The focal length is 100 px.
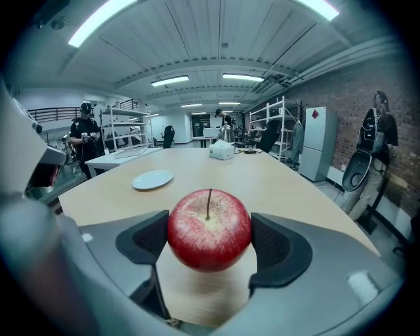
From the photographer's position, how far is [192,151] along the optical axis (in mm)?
816

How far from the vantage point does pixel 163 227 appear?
74 mm

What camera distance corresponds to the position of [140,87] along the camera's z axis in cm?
265.9

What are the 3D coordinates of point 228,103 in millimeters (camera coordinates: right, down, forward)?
(941, -3101, 4554)

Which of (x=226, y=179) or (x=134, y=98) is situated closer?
(x=226, y=179)

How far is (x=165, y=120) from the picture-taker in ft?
15.59

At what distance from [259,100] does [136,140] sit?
256.05 inches

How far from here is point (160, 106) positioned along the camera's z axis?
14.825 feet

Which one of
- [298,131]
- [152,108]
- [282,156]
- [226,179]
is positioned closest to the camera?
[226,179]

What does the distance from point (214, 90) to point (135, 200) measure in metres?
4.60

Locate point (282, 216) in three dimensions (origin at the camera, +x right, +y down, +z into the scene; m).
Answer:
(0.156, 0.112, 0.169)

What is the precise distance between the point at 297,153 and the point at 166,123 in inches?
221.57

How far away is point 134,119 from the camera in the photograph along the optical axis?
451.1 centimetres

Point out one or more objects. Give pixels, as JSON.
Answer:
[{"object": "red apple", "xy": [208, 230]}]

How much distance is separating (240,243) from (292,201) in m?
0.25

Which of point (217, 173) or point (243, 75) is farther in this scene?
point (243, 75)

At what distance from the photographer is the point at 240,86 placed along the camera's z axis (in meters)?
3.44

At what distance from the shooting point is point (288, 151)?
2.52 meters
